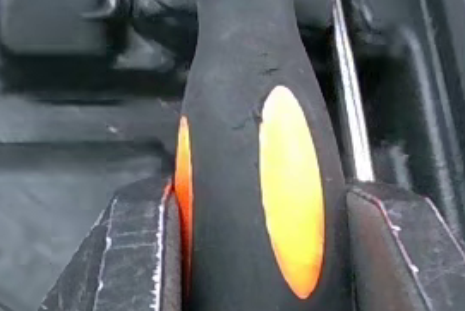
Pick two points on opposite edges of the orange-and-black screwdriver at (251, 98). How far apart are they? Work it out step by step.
Actual size ~ 1.9 cm
Edges: (184, 102), (321, 94)
Size in the image = sqrt((321 - 184)**2 + (102 - 94)**2) = 137 px
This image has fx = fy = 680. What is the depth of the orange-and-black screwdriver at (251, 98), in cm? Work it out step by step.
Distance from the camera = focal length * actual size / size in the image = 680 * 1.9 / 137 = 9.4 cm
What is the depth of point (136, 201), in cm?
8.7
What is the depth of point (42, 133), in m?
0.13
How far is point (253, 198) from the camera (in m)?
0.08
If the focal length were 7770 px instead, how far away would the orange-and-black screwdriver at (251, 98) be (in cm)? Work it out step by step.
Distance from the camera = focal length * actual size / size in the image = 7770 * 1.9 / 137 = 107.8 cm
